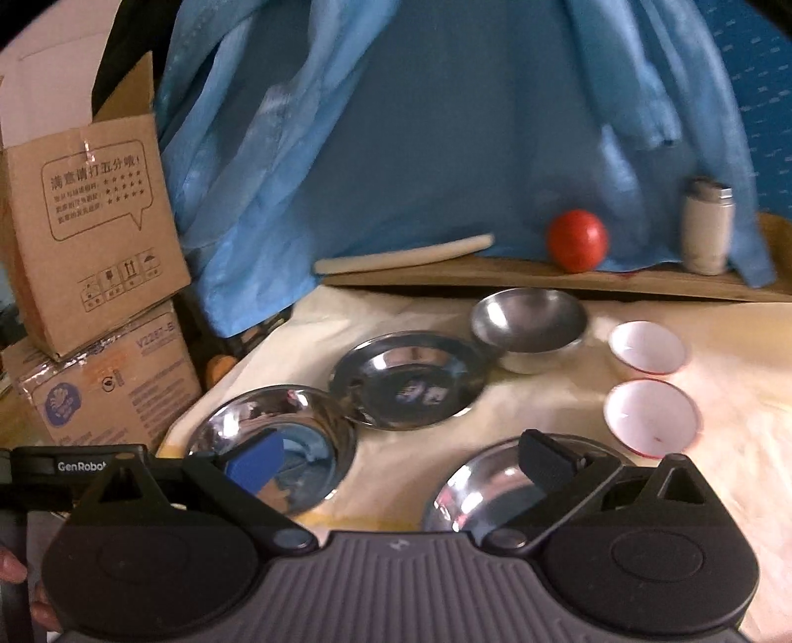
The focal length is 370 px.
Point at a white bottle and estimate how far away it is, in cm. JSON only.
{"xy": [705, 225], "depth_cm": 30.1}
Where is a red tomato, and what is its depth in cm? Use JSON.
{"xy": [576, 240], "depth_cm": 36.3}
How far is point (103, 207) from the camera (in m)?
0.24
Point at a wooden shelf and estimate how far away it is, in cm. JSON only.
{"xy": [495, 276], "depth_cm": 41.9}
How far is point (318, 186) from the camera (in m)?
0.45
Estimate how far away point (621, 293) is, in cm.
39.9
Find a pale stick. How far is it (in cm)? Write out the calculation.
Position in the image: (406, 254)
Edge pixels: (314, 271), (492, 243)
Size in the image = sqrt((492 - 314)^2 + (271 - 243)^2) = 180 px
True size: about 24.8 cm
Distance from the camera = focal length * true size / size in the image = 370 * 24.8 / 180 = 51.0 cm
